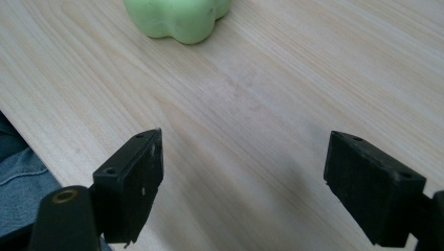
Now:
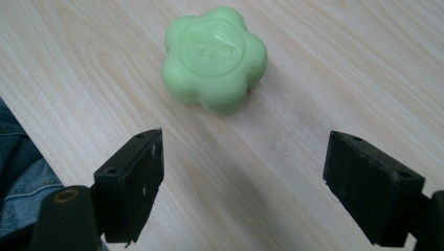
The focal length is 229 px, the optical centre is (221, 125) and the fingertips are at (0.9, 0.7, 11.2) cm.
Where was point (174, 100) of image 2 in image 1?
[142, 37]
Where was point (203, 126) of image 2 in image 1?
[175, 59]
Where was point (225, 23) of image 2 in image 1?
out of view
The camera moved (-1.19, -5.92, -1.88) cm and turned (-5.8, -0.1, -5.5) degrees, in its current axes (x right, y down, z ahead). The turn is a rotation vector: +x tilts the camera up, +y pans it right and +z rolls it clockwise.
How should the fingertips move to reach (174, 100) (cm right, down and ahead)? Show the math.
Match in image 1: (142, 37)
Lens distortion: small
Without the rotation = (142, 37) rotated by (5.8, 0.1, 5.5) degrees = (149, 2)
Shift in y = 2 - 100 = -98 px
Pixels from centre = 2 - 125 = -123 px
Depth = (focal length * move down - pixels from centre * move ahead) / shift = (229 * (-5.92) - (-123) * (-1.88)) / (-98) = (-1355.68 - 231.24) / (-98) = -1586.92 / (-98) = 16.2 cm
Right of the camera = (x - centre x) * depth / focal length = (174 - 221) * 16.2 / 229 = -3.3 cm
Down from the camera = (y - centre y) * depth / focal length = (100 - 125) * 16.2 / 229 = -1.8 cm
From the fingertips = (right, down, depth) - fingertips = (-3.3, -1.8, 16.2) - (0.9, 0.7, 11.2) = (-4.2, -2.5, 5.0) cm
Would closing now pinch that exact spot? no
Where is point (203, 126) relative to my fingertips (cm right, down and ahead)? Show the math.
Match in image 1: (175, 59)
Lens distortion: small
Without the rotation = (175, 59) rotated by (5.8, 0.1, 5.5) degrees = (182, 29)
Shift in y = 29 - 126 = -97 px
Pixels from centre = 29 - 125 = -96 px
Depth = (focal length * move down - pixels from centre * move ahead) / shift = (229 * (-5.92) - (-96) * (-1.88)) / (-97) = (-1355.68 - 180.48) / (-97) = -1536.16 / (-97) = 15.8 cm
Right of the camera = (x - centre x) * depth / focal length = (203 - 221) * 15.8 / 229 = -1.2 cm
Down from the camera = (y - centre y) * depth / focal length = (126 - 125) * 15.8 / 229 = 0.1 cm
From the fingertips = (right, down, depth) - fingertips = (-1.2, 0.1, 15.8) - (0.9, 0.7, 11.2) = (-2.1, -0.6, 4.6) cm
Would closing now pinch that exact spot? no
